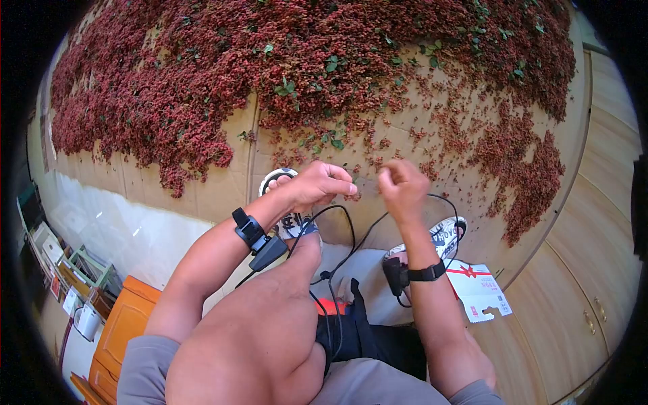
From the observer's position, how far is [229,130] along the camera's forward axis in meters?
0.393

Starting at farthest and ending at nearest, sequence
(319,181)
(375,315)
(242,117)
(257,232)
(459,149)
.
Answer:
1. (375,315)
2. (459,149)
3. (242,117)
4. (319,181)
5. (257,232)

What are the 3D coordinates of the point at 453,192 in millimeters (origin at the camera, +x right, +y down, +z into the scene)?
(342, -45, 509)

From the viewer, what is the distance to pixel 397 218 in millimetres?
345

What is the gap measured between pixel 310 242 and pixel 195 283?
26.4cm

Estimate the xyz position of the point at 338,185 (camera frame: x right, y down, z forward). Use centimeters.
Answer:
(1.2, -3.8, 34.7)

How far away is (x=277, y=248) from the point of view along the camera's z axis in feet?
1.059

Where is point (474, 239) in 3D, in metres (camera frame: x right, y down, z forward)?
(0.511, 0.110, 0.608)

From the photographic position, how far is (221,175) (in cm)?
44.2

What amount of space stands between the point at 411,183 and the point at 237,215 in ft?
0.947

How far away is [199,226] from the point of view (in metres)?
0.531

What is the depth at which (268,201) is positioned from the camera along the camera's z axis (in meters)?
0.324

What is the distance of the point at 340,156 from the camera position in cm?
44.7

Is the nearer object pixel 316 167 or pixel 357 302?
pixel 316 167

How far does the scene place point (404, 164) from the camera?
1.107 feet

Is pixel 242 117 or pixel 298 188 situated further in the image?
pixel 242 117

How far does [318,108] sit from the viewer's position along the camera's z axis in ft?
1.245

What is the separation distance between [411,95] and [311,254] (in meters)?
0.404

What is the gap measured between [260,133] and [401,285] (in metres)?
0.409

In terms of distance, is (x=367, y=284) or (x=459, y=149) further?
(x=367, y=284)

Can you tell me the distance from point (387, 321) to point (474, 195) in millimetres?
672

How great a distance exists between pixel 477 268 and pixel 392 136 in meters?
0.664

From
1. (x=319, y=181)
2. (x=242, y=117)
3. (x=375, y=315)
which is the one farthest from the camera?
(x=375, y=315)
